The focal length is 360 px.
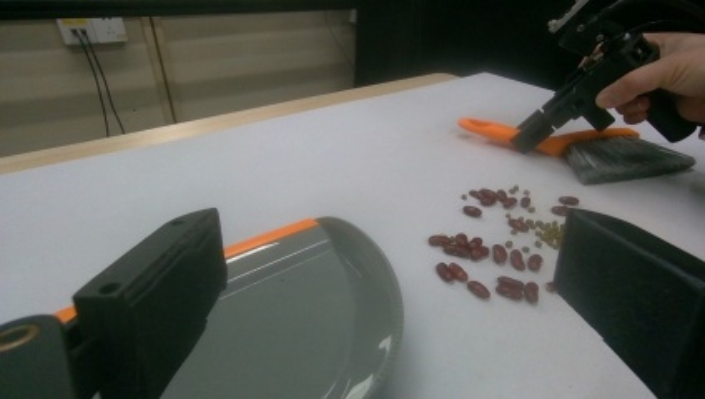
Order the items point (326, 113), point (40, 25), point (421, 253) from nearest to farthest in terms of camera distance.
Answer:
point (421, 253)
point (326, 113)
point (40, 25)

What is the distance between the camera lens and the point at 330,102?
22.49 inches

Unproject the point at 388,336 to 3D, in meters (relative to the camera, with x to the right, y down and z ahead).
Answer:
(0.017, 0.062, 0.162)

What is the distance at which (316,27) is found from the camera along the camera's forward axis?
60.36 inches

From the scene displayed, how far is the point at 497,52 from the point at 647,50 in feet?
2.364

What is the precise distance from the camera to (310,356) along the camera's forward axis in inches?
7.05

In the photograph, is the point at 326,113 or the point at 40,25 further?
the point at 40,25

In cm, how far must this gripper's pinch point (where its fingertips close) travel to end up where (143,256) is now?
6.8

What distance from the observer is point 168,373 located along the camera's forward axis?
0.065 meters

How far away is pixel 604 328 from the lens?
0.251 feet

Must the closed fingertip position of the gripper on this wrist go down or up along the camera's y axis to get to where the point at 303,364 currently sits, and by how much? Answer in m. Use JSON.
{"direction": "down", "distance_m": 0.074}

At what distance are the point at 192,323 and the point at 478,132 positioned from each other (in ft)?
1.297

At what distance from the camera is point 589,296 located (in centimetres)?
8.0

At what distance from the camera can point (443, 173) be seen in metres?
0.348

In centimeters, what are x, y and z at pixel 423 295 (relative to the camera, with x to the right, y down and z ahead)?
(4.4, 5.9, 21.9)

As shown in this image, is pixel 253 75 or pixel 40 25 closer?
pixel 40 25

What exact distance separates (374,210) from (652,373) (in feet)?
0.753

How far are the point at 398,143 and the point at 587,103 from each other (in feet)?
0.604

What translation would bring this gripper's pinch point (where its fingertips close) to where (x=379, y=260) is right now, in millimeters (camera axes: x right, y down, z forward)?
(6, 28, 93)

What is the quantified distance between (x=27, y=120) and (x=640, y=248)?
1.499 metres

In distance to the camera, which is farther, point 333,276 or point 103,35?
point 103,35

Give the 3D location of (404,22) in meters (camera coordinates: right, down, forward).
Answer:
(0.185, -0.602, 1.224)

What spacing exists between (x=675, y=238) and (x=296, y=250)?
0.960ft

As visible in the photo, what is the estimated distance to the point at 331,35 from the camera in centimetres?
158.9

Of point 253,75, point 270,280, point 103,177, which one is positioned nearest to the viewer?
point 270,280

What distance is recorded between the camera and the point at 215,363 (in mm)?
173

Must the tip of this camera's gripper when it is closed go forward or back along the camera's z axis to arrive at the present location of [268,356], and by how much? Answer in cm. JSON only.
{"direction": "forward", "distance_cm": 6.5}
